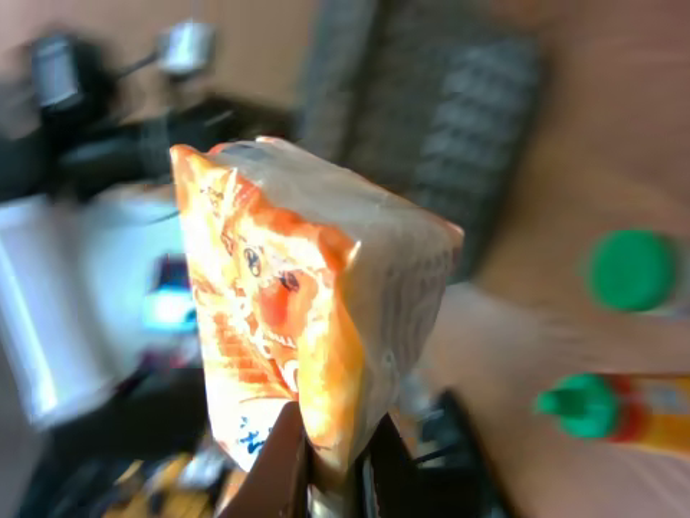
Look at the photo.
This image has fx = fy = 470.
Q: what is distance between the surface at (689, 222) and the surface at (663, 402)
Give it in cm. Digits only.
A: 20.5
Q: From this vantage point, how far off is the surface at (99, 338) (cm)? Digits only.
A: 41.3
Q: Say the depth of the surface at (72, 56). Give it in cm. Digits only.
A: 38.4
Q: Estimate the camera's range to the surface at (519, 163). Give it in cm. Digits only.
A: 65.7
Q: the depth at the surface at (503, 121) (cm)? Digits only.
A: 57.0
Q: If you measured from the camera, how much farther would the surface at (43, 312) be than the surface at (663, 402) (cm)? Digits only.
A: 10.1
